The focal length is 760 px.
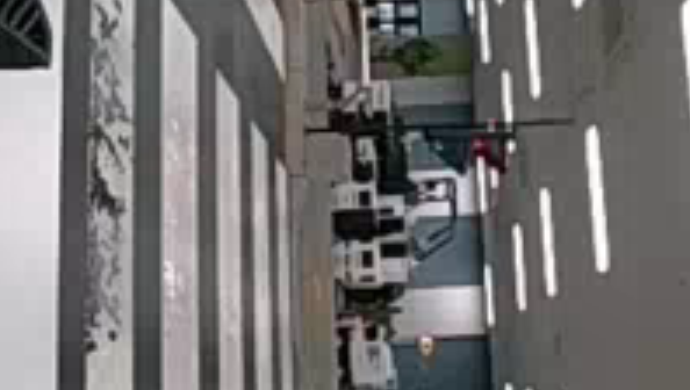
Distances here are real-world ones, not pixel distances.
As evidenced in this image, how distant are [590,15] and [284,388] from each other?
4087 mm

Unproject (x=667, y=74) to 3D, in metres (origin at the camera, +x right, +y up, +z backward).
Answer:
(2.008, 0.744, -4.833)

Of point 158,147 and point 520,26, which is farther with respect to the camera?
point 520,26

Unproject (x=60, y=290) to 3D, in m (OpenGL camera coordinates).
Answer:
(-0.854, -0.289, -2.235)

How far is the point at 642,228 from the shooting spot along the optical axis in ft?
17.733

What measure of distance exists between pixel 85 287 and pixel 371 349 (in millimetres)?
7069

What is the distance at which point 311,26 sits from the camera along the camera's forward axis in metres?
8.204

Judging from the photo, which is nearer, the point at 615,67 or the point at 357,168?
the point at 615,67

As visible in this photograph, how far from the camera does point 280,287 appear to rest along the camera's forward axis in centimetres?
590.7

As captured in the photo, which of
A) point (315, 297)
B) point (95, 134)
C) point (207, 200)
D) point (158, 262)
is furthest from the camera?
point (315, 297)

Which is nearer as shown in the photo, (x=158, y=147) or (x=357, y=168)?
(x=158, y=147)

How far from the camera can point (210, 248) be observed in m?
3.979

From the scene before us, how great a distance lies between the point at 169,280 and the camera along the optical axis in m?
3.239

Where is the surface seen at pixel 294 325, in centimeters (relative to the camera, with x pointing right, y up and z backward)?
(-45.1, -115.6, -659.1)

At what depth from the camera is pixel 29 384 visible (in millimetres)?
557

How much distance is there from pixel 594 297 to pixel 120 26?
5.223m

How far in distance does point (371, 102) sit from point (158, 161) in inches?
257.90

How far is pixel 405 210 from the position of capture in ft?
34.501

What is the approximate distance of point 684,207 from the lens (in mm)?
4582

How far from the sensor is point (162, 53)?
3355 mm

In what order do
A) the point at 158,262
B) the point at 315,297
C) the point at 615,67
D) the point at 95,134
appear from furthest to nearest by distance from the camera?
the point at 315,297 → the point at 615,67 → the point at 158,262 → the point at 95,134

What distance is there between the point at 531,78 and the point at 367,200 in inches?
96.42

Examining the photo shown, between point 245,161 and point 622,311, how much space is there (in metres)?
3.163
